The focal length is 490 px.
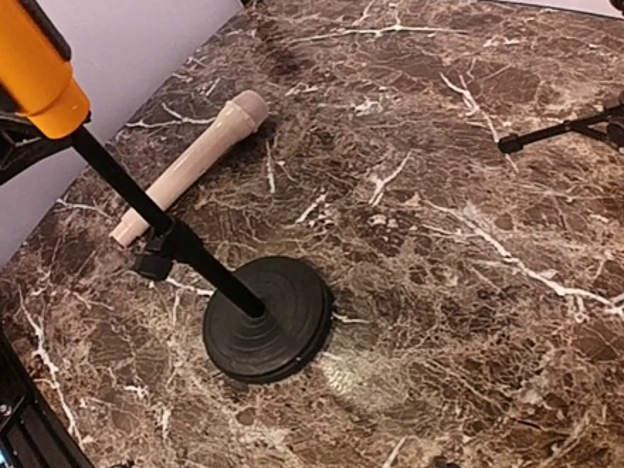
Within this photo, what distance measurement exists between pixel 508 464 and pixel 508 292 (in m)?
0.126

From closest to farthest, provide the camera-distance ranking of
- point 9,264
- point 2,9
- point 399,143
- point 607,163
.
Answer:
point 2,9 → point 607,163 → point 399,143 → point 9,264

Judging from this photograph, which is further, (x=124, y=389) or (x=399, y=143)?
(x=399, y=143)

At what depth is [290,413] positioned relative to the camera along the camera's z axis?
13.72 inches

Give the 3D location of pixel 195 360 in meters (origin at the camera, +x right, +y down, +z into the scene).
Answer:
(-0.102, 0.111, 0.408)

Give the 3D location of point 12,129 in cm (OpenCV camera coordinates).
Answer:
(-14.9, -5.3, 20.7)

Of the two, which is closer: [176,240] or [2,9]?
[2,9]

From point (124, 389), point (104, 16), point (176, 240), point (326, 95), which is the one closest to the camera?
point (176, 240)

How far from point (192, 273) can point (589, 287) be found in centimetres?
35.9

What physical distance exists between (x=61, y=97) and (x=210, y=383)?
0.932 feet

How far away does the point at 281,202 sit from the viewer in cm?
48.4

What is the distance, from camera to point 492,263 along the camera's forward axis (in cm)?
36.1

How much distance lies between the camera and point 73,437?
40.2cm

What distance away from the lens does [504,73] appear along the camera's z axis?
0.478m

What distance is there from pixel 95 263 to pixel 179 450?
10.86 inches

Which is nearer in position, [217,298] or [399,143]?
[217,298]

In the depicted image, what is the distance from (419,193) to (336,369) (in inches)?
6.79

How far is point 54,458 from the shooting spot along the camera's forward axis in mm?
393

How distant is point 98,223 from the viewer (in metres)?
0.588

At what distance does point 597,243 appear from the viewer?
335 mm

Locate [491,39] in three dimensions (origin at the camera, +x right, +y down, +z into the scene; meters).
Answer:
(0.214, -0.230, 0.520)

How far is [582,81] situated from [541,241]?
0.675 feet

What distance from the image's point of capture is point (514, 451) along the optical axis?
0.902 ft
